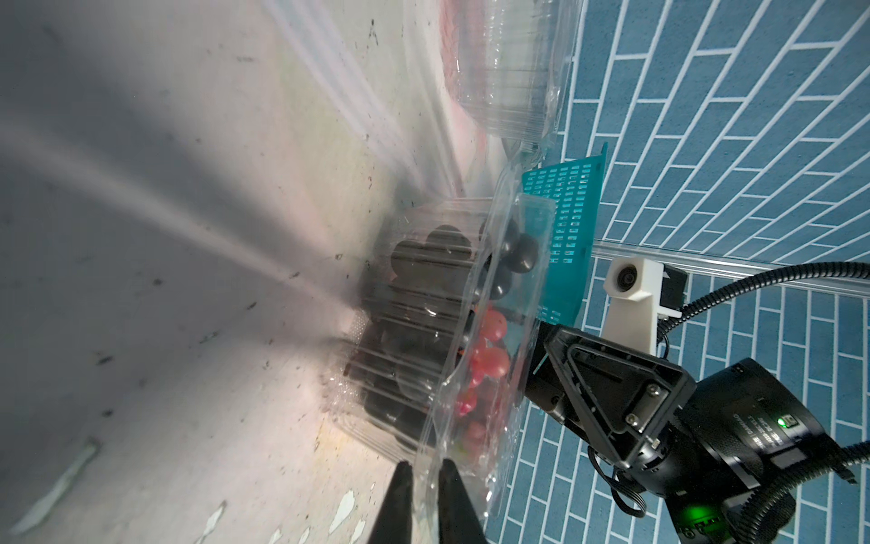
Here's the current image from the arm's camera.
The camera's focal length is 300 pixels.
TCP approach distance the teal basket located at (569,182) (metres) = 0.336
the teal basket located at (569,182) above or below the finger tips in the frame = above
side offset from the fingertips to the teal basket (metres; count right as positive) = 0.181
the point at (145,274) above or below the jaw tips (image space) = above
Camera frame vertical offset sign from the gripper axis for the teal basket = up
